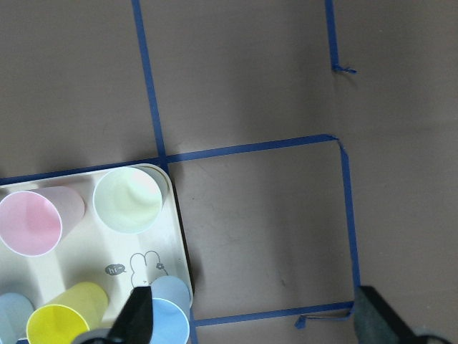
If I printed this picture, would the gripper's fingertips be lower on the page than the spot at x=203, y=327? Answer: no
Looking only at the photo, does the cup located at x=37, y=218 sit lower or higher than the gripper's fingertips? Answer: higher
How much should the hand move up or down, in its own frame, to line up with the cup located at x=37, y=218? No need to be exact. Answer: down 3 cm
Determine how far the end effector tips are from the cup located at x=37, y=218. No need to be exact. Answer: 37 cm
